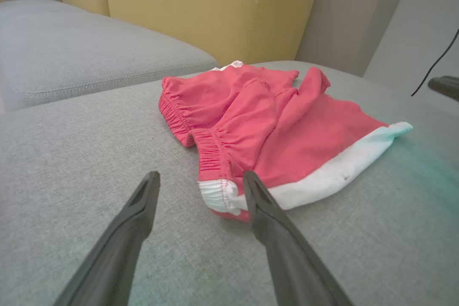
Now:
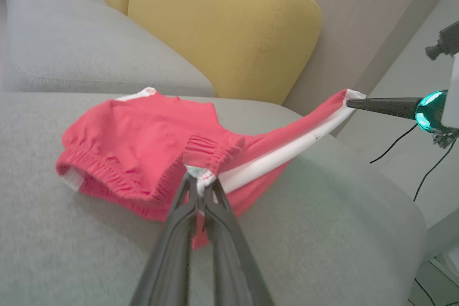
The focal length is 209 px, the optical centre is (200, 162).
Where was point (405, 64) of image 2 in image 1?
out of view
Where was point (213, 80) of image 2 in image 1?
[215, 54]
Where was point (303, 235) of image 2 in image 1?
[383, 185]
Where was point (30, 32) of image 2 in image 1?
[20, 53]
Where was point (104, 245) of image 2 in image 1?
[153, 247]
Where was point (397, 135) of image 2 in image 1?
[431, 61]
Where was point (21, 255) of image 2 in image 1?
[56, 281]
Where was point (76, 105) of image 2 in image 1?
[81, 104]
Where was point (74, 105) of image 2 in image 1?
[79, 105]
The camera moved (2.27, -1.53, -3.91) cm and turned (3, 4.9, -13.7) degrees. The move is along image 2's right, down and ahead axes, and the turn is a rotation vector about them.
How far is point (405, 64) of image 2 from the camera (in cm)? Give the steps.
Match in image 1: out of view, so can't triangulate
Depth ≈ 74.0 cm
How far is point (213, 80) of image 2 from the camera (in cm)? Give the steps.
Match in image 1: (215, 54)
Lens distortion: small
With the camera's turn undone = (215, 54) rotated by (-3, -4.9, 13.7) degrees = (220, 72)
Disparity in y = 72 - 80 = -8 px, too small to triangulate
Depth ≈ 76.8 cm
